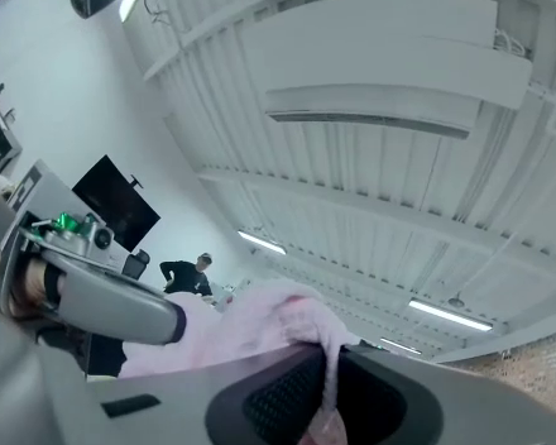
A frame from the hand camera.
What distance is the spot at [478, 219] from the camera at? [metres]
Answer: 1.039 m
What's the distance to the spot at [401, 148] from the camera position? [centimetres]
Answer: 121.9 cm
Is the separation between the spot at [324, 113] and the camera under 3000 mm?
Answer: yes
